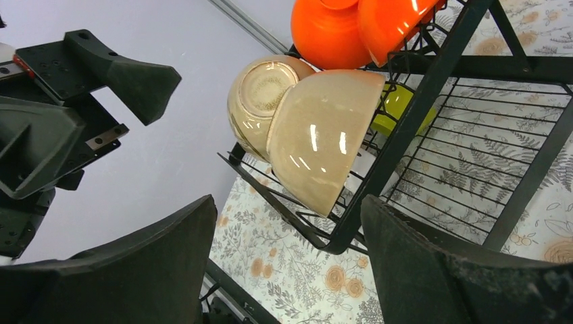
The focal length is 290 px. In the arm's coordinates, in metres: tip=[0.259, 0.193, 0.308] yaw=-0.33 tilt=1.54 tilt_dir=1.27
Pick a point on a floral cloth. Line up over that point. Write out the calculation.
Floral cloth: at (311, 285)
Where the gripper would land: (492, 297)
Offset right in the picture ≈ -0.260 m
Offset up in the picture ≈ 0.063 m
Picture right, in the arm's axes = (cos(yaw), sin(yaw)) = (cos(-0.33), sin(-0.33)) = (0.946, -0.324)
Picture up, in the arm's axes = (-sin(yaw), cos(yaw)) = (0.324, 0.946)
Move = offset right * picture right + offset up * picture up = -0.260 * (0.946, -0.324) + 0.063 * (0.324, 0.946) = (-0.226, 0.144) m
Target = tip + move = (0.259, 0.193) + (-0.226, 0.144) = (0.033, 0.337) m
Length of the move = sqrt((-0.226)^2 + 0.144^2) = 0.268 m
Lined up to begin with (within 0.02 m)? 0.268 >= 0.02, so no
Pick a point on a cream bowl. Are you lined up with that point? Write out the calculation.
Cream bowl: at (325, 111)
Where the gripper would land: (492, 297)
Offset right in the picture ≈ 0.021 m (as if seen from straight overhead; perspective puts the point's pixel left of the landing spot)
Offset up in the picture ≈ 0.060 m
Picture right, in the arm's axes = (cos(yaw), sin(yaw)) = (cos(-0.33), sin(-0.33)) = (0.946, -0.324)
Picture up, in the arm's axes = (-sin(yaw), cos(yaw)) = (0.324, 0.946)
Move = offset right * picture right + offset up * picture up = 0.021 * (0.946, -0.324) + 0.060 * (0.324, 0.946) = (0.039, 0.050) m
Target = tip + move = (0.259, 0.193) + (0.039, 0.050) = (0.298, 0.243) m
Length of the move = sqrt(0.039^2 + 0.050^2) = 0.063 m
Lined up (within 0.02 m)? 0.063 >= 0.02, so no
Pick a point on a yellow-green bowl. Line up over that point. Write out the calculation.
Yellow-green bowl: at (396, 104)
Where the gripper would land: (492, 297)
Offset right in the picture ≈ 0.002 m
Offset up in the picture ≈ 0.230 m
Picture right, in the arm's axes = (cos(yaw), sin(yaw)) = (cos(-0.33), sin(-0.33)) = (0.946, -0.324)
Picture up, in the arm's axes = (-sin(yaw), cos(yaw)) = (0.324, 0.946)
Move = offset right * picture right + offset up * picture up = 0.002 * (0.946, -0.324) + 0.230 * (0.324, 0.946) = (0.076, 0.217) m
Target = tip + move = (0.259, 0.193) + (0.076, 0.217) = (0.335, 0.410) m
Length of the move = sqrt(0.076^2 + 0.217^2) = 0.230 m
Lined up to begin with (within 0.02 m)? 0.230 >= 0.02, so no
